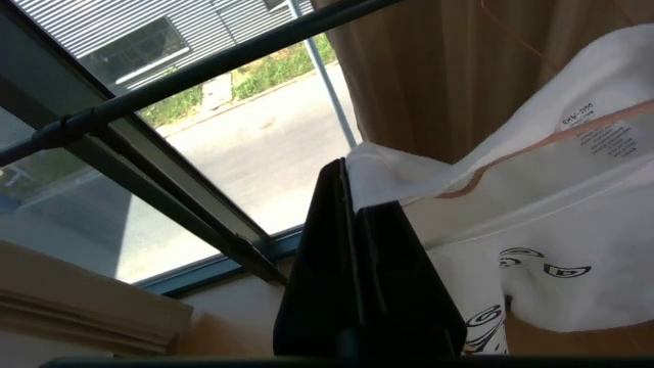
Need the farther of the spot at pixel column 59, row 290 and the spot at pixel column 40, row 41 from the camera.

the spot at pixel column 59, row 290

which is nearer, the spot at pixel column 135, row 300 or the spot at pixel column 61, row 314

the spot at pixel column 61, row 314

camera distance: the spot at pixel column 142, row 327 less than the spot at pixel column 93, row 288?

no

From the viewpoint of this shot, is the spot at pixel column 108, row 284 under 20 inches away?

no

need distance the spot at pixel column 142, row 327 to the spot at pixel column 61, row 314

approximately 7.3 inches

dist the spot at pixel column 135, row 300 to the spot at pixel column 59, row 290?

approximately 6.2 inches

